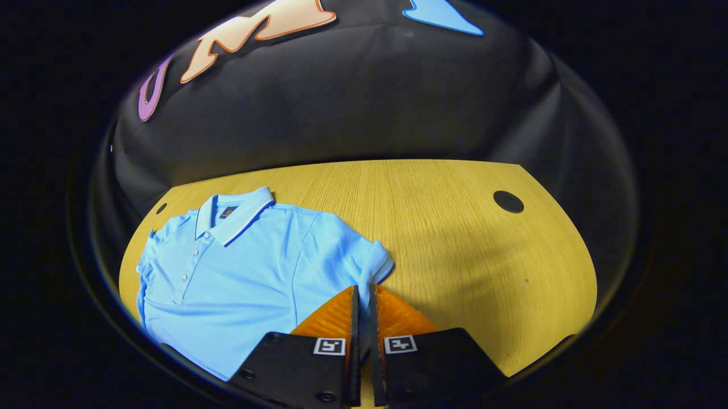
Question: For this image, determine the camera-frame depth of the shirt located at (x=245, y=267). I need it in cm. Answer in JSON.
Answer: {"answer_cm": 17.5}

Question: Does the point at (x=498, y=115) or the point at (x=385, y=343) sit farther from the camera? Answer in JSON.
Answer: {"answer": "point at (x=498, y=115)"}

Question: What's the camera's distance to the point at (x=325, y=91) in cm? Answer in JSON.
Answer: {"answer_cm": 24.3}

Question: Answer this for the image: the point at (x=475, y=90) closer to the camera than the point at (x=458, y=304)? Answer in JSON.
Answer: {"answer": false}

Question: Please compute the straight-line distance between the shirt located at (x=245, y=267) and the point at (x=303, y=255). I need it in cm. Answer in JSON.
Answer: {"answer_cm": 8.1}

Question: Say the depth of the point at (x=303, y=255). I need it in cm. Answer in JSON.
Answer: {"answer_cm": 18.7}

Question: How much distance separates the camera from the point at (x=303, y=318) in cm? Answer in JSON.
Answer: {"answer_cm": 13.0}

